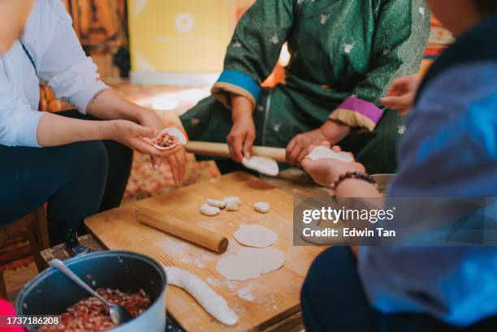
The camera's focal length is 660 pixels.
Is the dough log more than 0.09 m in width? no
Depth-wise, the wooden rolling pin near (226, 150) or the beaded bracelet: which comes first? beaded bracelet
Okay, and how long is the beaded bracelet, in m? 0.07
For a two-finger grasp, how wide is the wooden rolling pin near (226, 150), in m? 0.04
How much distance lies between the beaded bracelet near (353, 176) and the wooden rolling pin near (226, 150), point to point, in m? 0.92
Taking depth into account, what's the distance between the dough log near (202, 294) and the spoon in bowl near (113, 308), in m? 0.18
